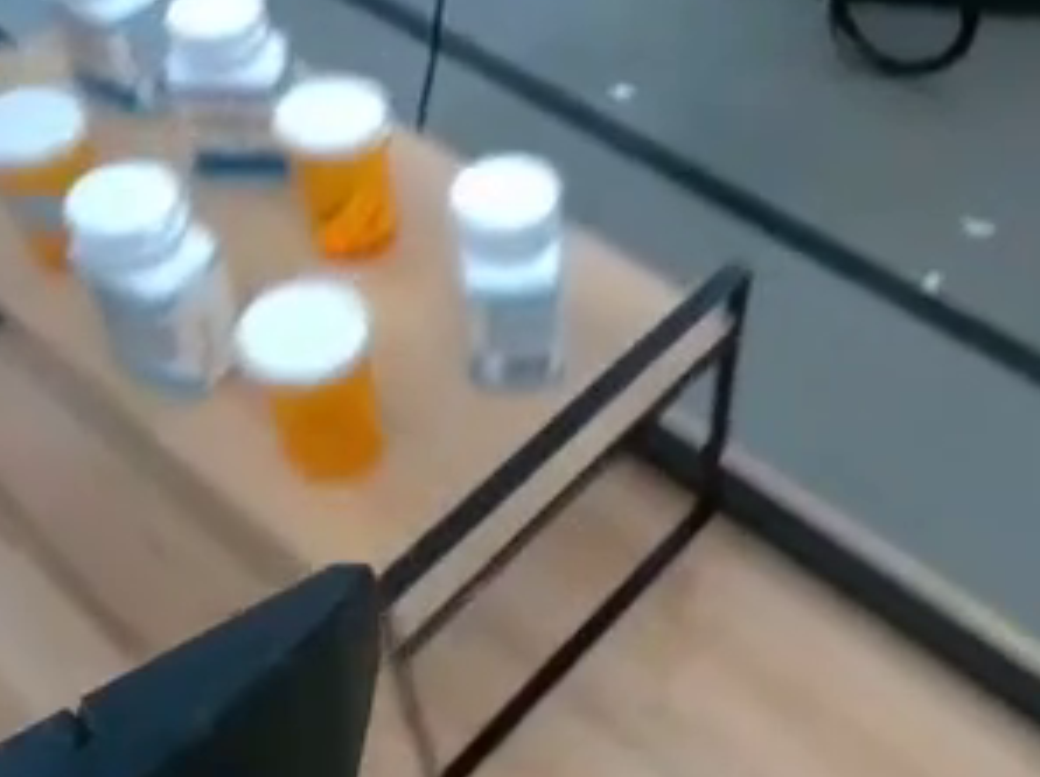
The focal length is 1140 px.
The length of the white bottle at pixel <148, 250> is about 9.2 centimetres.
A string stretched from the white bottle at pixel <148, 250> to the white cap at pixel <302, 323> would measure 6.4 centimetres.
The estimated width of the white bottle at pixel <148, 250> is 4.7 centimetres.
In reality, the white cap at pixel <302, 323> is 4.5 centimetres wide.
